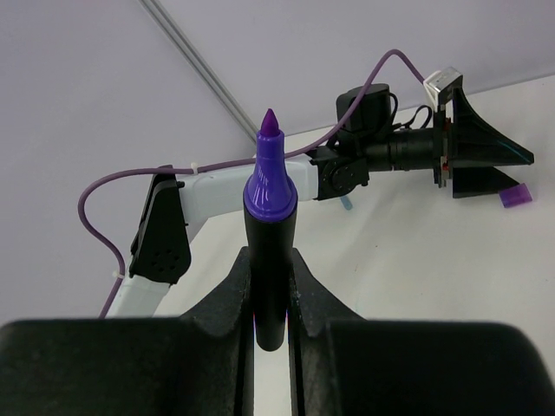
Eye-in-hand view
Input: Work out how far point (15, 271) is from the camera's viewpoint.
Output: Approximately 68 cm.
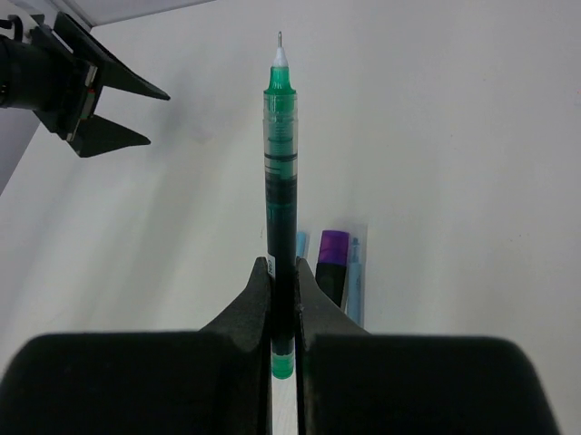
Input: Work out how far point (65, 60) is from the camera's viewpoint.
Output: Approximately 31 cm.
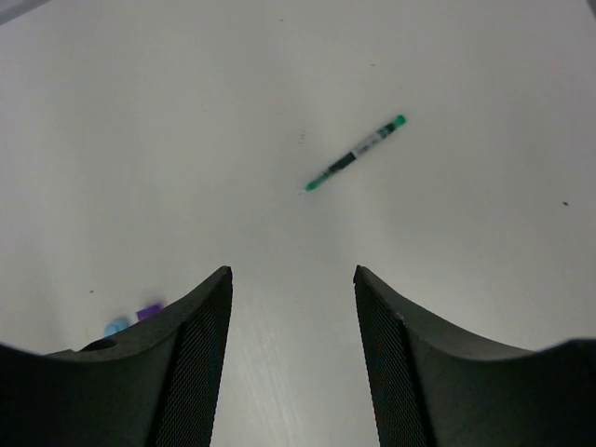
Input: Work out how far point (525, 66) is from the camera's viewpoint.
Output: Approximately 34 cm.
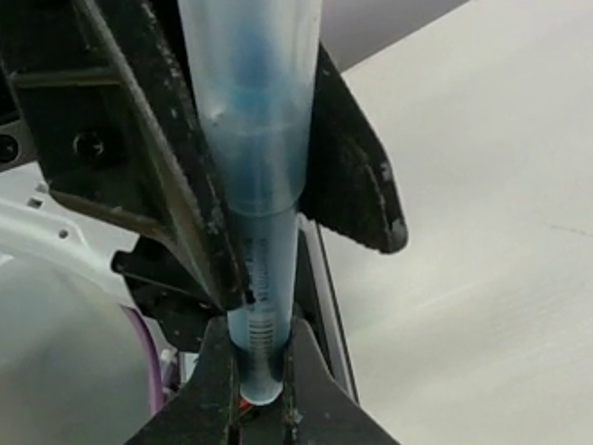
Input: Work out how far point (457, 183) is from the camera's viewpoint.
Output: Approximately 50 cm.
